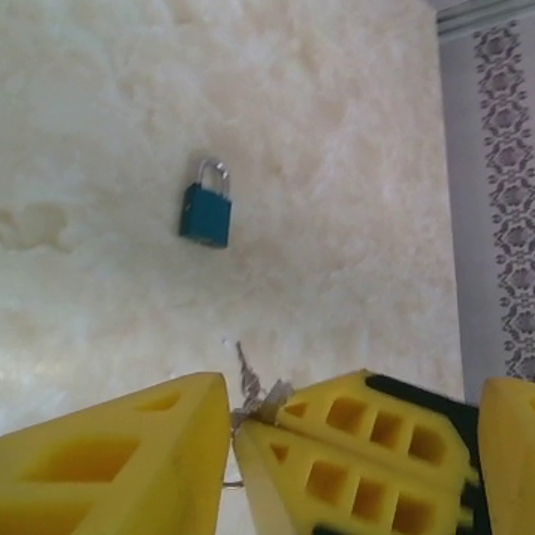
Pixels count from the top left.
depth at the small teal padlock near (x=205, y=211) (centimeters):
39.9
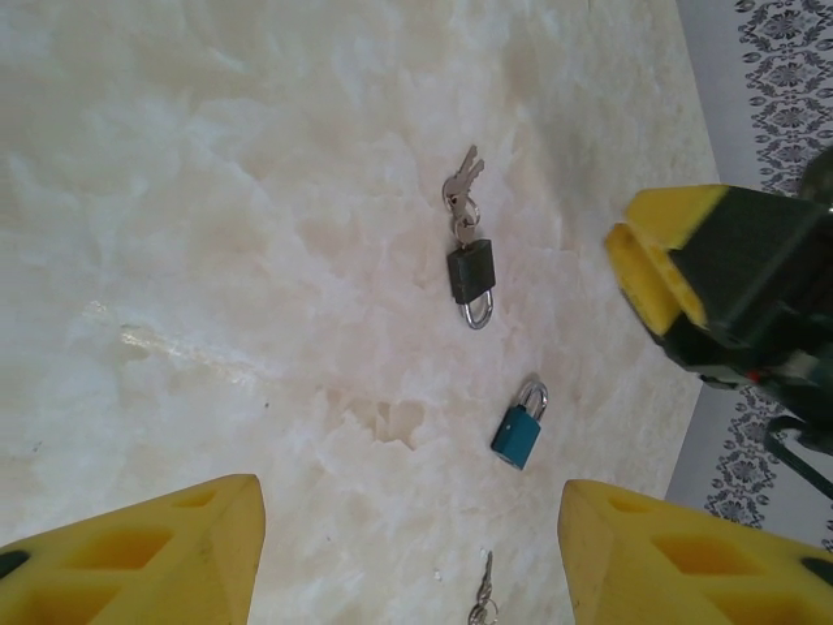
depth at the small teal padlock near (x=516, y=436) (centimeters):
35.6
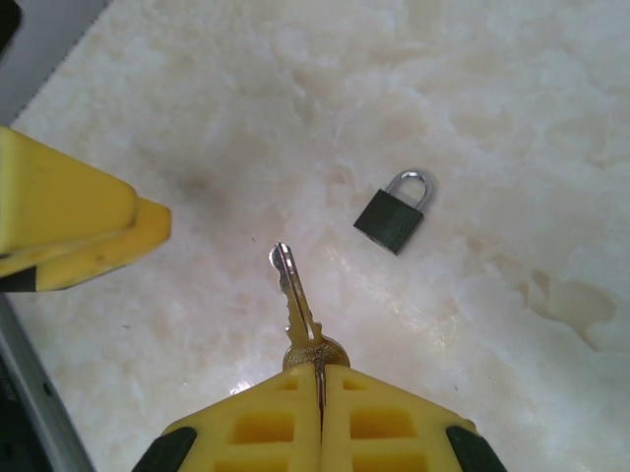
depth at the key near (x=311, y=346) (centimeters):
9.6
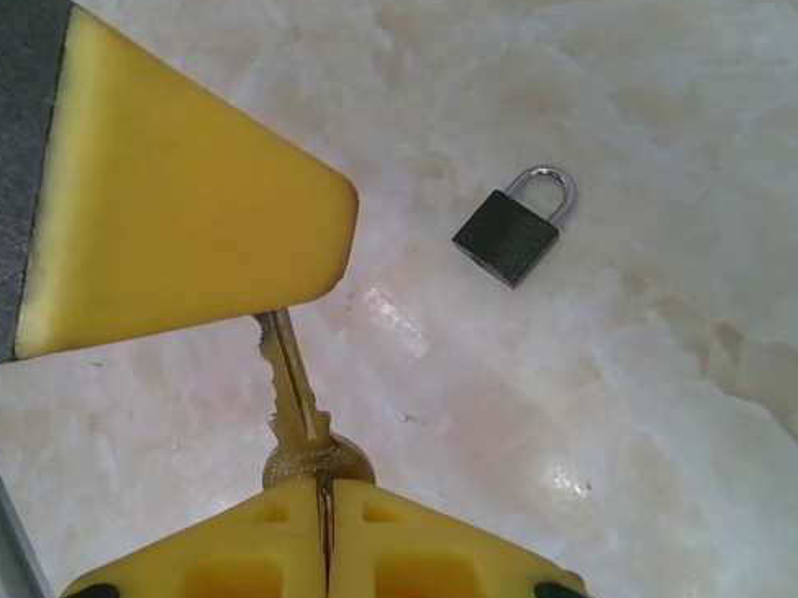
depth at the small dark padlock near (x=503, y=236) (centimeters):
25.6
